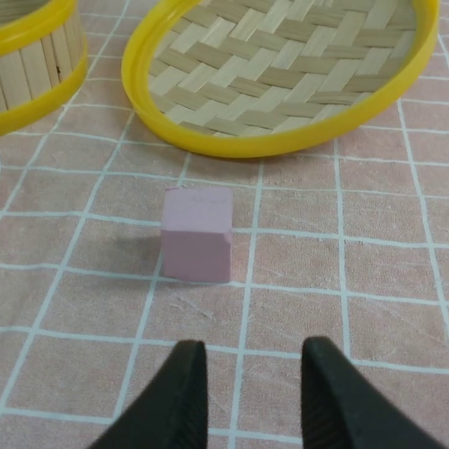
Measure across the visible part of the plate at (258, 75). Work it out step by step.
Actual size ≈ 20.2 cm
Edge pixels: (122, 79), (416, 79)
Size in the image = 416 - 122 = 294 px
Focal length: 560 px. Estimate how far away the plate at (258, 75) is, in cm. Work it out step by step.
Distance = focal length * actual size / size in the image = 560 * 20.2 / 294 = 38.5 cm
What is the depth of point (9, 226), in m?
0.32
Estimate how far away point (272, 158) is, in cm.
36.9
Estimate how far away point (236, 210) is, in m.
0.33
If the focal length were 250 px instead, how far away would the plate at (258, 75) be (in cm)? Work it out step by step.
Distance = focal length * actual size / size in the image = 250 * 20.2 / 294 = 17.2 cm
